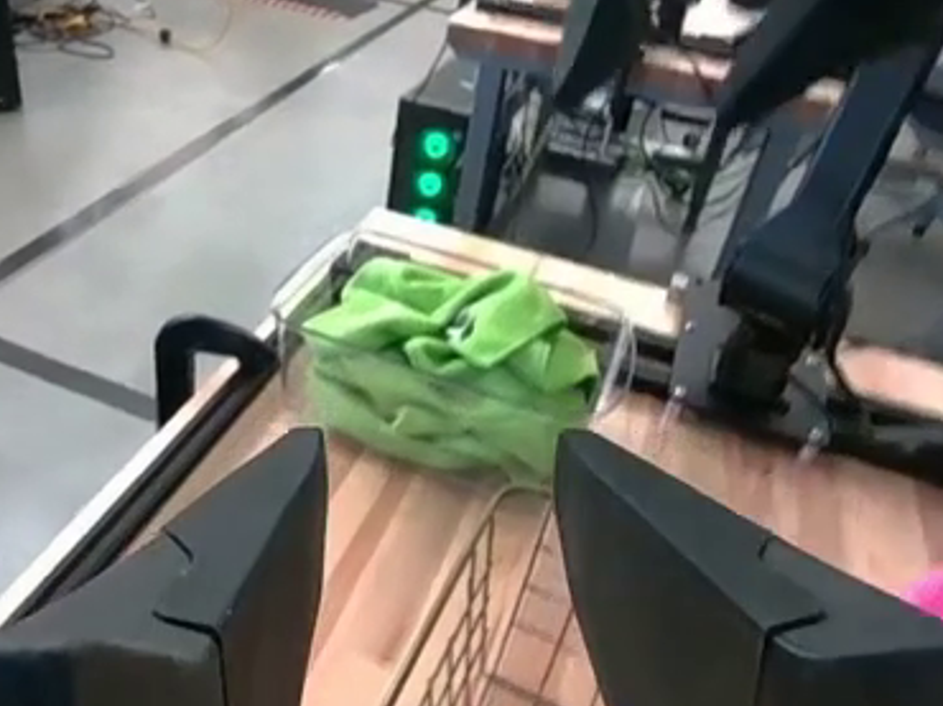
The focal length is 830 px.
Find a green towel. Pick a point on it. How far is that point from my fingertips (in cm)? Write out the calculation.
Where the fingertips would meet: at (451, 472), depth ≈ 11.0 cm
Green towel: at (452, 373), depth ≈ 55.6 cm
Forward = object depth - fingertip depth = 55.6 - 11.0 = 44.6 cm
Right of the fingertips ≈ 4.2 cm
Down from the fingertips ≈ 1.1 cm
Distance = sqrt(forward^2 + right^2 + down^2) = sqrt(44.6^2 + 4.2^2 + 1.1^2) = 44.8 cm
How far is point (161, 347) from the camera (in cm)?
66.6
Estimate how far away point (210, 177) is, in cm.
284.6
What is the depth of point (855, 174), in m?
0.571
